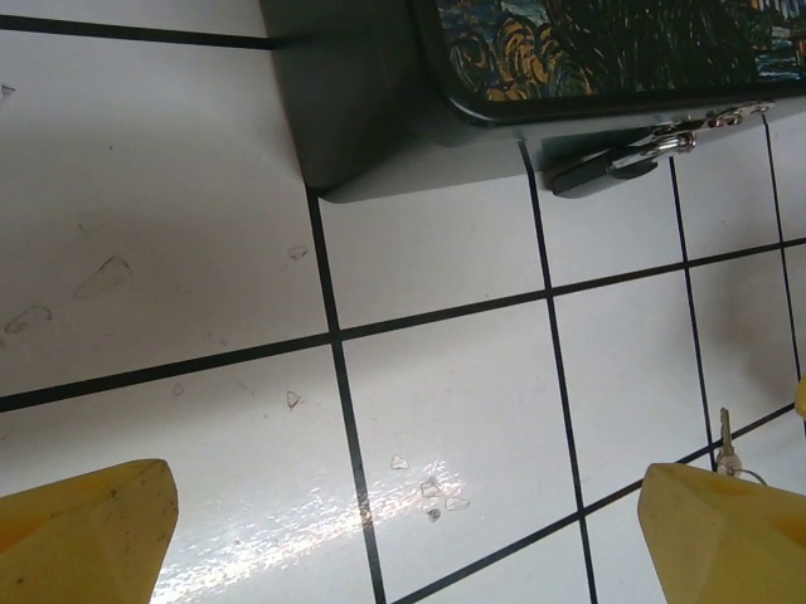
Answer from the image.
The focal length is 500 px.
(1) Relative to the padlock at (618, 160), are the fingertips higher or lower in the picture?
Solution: lower
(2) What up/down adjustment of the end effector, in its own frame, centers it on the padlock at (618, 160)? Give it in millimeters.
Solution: up by 39
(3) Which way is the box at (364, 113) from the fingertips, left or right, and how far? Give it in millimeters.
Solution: left by 10
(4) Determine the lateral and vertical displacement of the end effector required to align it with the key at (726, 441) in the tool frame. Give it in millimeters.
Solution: right by 176, down by 115
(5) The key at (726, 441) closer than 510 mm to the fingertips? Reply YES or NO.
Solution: YES
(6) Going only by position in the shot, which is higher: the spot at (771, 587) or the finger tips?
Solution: the finger tips
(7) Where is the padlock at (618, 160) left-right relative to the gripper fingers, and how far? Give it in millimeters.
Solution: right by 79
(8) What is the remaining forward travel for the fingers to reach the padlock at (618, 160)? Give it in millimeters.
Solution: 120
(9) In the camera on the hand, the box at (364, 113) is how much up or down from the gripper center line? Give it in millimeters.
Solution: up by 60
